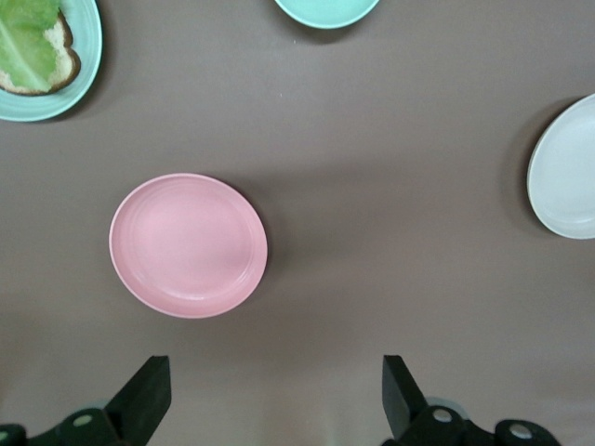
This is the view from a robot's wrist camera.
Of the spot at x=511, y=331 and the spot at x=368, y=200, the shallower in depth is the spot at x=368, y=200.
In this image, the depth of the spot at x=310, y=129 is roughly 17.7 inches.
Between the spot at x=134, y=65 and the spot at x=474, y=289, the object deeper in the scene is the spot at x=474, y=289.
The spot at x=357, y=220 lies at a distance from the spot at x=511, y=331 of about 12.7 inches.
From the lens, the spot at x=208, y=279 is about 19.6 inches away.
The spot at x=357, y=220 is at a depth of 19.3 inches.
